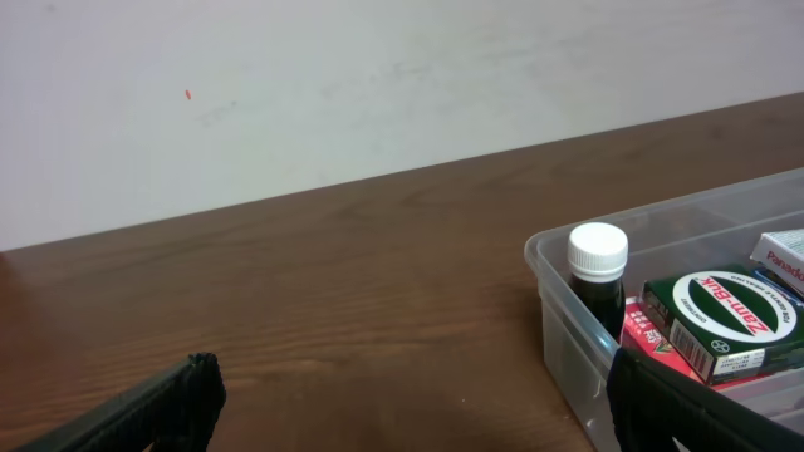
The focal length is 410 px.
Operator: Moving forward 220 millimeters along where it's aimed, does the hand stay short of the dark green square Zam-Buk box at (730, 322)?
Robot: No
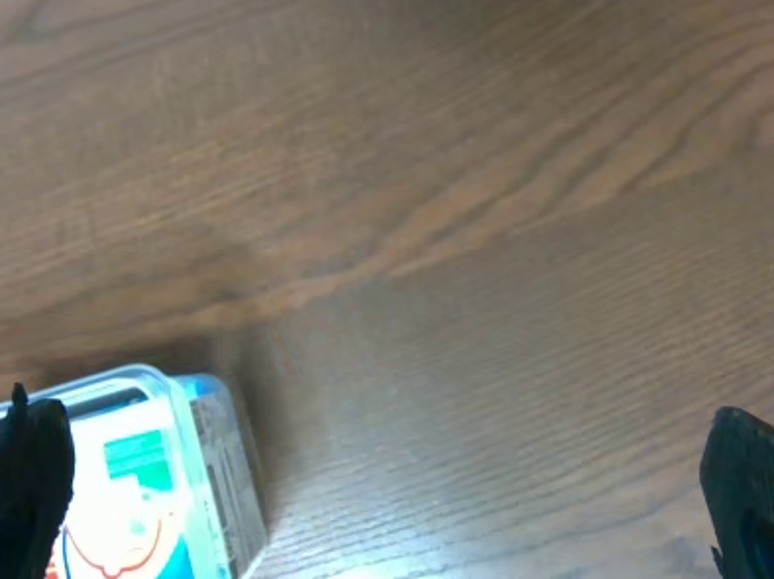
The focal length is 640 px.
Operator: Moving forward 200 millimeters along where it's aimed, does the hand stay short of the container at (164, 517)?
Robot: No
